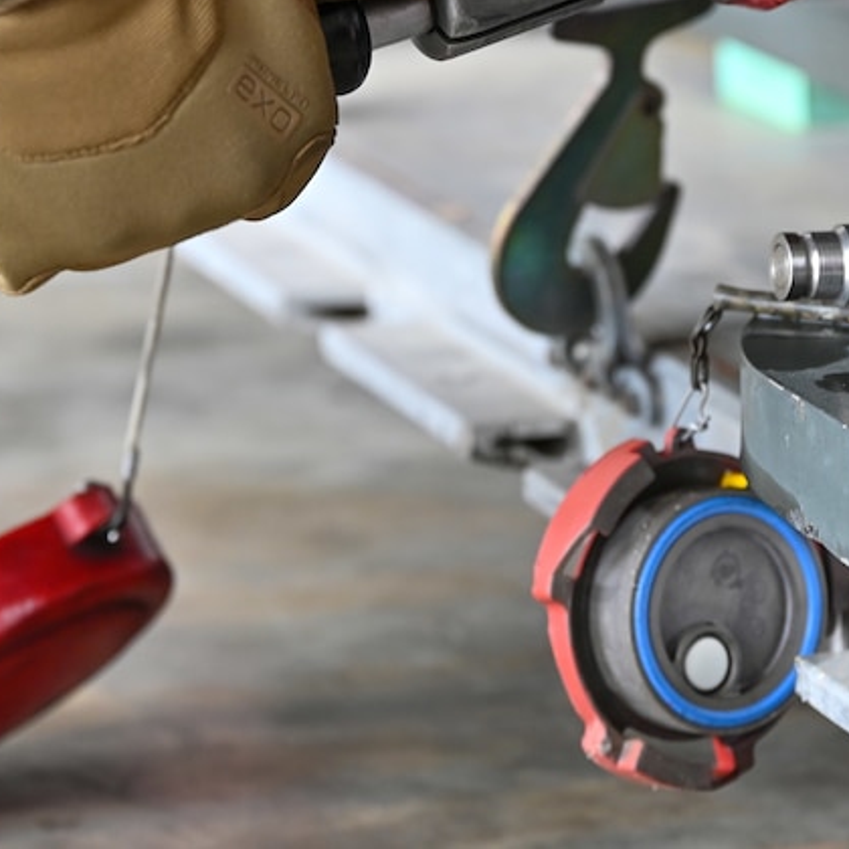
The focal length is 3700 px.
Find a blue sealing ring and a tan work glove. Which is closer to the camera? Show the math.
Blue sealing ring: at (649, 593), depth ≈ 127.7 cm
Tan work glove: at (140, 49), depth ≈ 108.9 cm
Comparison: 108.9 < 127.7
Closer to the camera: tan work glove
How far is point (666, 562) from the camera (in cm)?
127.9
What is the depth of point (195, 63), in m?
1.10
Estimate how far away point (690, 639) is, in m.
1.29
